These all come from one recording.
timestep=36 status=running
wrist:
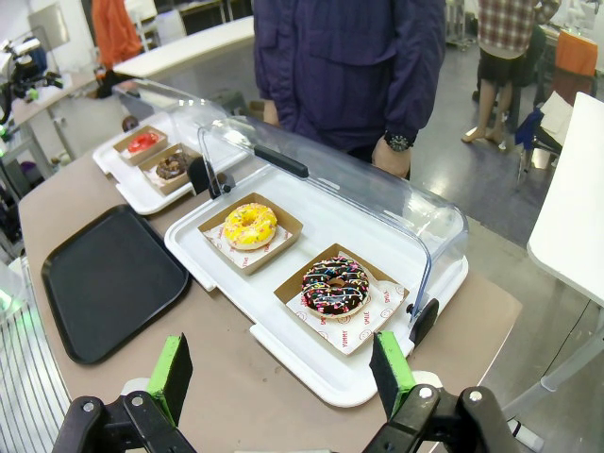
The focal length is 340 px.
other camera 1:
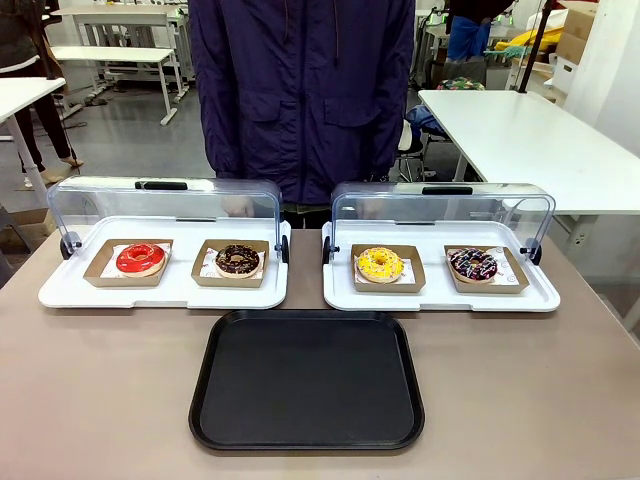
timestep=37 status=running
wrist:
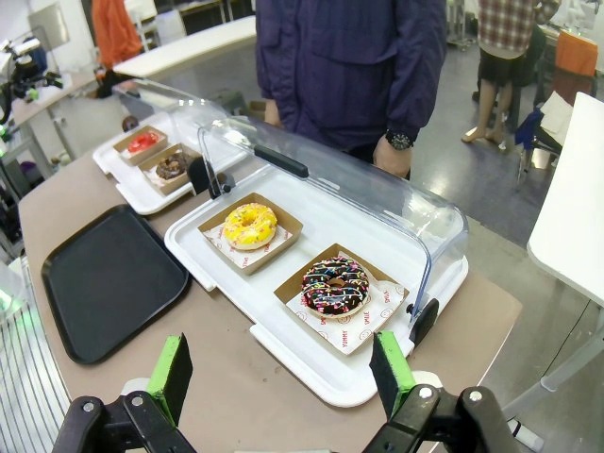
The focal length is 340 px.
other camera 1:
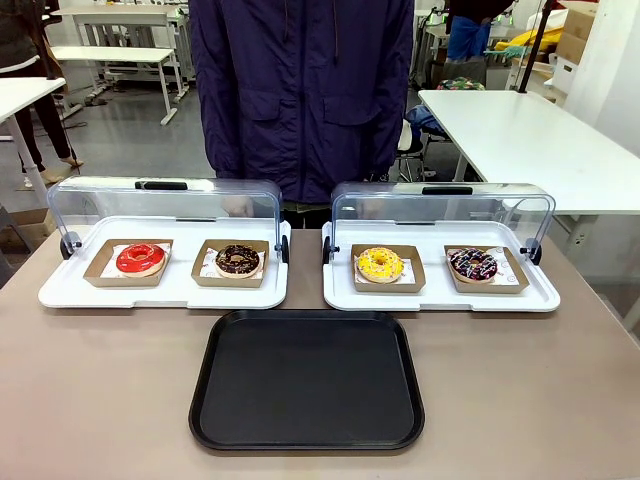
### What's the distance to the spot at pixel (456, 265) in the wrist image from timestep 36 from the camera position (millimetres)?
485 mm.

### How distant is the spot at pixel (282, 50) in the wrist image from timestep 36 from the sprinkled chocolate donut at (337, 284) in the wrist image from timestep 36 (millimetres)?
546 mm.

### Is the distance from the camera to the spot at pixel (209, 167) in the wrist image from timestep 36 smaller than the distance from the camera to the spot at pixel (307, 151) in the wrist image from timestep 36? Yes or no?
No.

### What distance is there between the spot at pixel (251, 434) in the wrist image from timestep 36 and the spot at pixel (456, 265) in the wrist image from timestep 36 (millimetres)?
377 mm.

